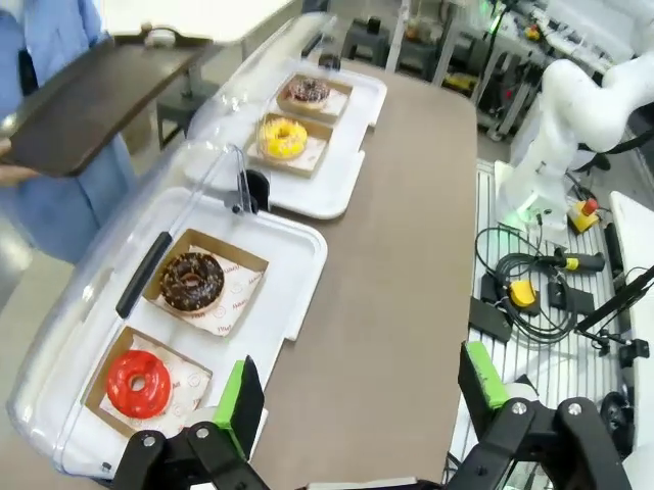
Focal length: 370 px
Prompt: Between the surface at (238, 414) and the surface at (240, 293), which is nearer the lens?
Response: surface at (238, 414)

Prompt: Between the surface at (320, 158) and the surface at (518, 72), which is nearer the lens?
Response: surface at (320, 158)

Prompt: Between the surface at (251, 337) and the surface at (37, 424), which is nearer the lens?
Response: surface at (37, 424)

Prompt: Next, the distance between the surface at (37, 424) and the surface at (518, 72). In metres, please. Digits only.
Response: 2.756

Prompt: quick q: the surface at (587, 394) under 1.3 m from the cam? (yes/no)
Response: yes

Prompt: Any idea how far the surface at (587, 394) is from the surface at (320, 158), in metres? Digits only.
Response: 0.767

